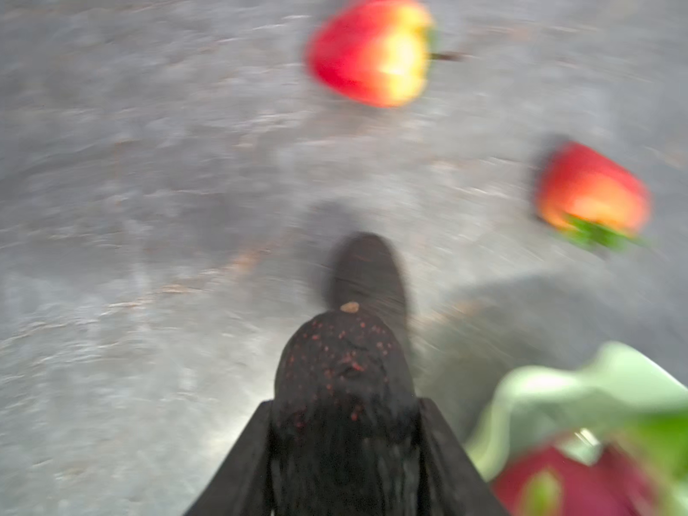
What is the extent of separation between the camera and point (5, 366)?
16.7 cm

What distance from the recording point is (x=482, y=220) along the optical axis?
0.227m

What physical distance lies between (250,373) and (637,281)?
0.329 m

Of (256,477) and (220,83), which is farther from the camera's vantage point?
(220,83)

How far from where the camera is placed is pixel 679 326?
0.267 metres

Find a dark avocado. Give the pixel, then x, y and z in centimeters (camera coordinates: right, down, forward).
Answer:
[344, 375], at (0.0, 2.8, 7.4)

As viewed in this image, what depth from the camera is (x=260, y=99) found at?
19.4 cm

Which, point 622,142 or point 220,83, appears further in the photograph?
point 622,142

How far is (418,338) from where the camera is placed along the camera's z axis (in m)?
0.217

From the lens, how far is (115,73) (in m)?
0.177

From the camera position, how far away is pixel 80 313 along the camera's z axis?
0.174 meters

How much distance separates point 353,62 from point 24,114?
0.650ft

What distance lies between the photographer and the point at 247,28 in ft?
0.631

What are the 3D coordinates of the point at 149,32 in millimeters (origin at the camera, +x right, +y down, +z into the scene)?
(-124, -134, 181)

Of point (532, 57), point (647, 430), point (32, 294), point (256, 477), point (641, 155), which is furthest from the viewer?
point (641, 155)

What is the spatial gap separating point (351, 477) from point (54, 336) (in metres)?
0.204

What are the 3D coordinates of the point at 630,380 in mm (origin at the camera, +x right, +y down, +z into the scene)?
(182, 73, 188)

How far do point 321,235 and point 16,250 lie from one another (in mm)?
182
